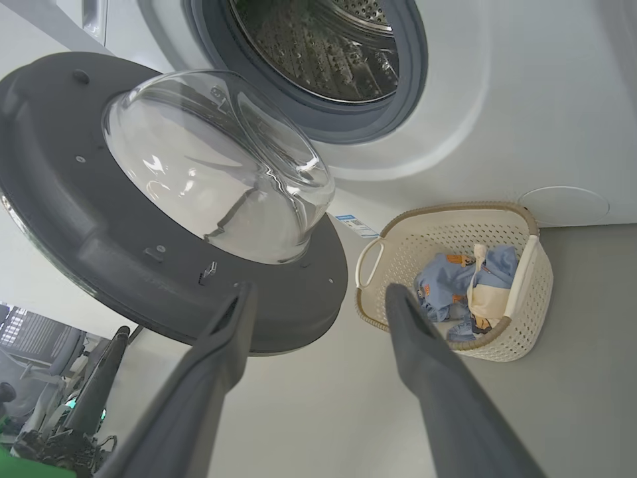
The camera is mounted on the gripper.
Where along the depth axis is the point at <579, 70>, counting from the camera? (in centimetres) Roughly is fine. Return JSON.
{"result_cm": 27}
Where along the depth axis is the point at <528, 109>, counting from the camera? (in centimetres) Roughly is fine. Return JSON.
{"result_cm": 33}
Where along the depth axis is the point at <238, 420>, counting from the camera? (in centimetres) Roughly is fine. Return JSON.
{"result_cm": 90}
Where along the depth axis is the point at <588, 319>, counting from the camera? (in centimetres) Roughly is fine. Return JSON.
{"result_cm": 43}
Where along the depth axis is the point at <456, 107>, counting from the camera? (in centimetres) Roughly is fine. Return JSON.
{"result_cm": 38}
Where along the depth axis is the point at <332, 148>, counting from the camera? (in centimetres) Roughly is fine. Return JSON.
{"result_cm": 58}
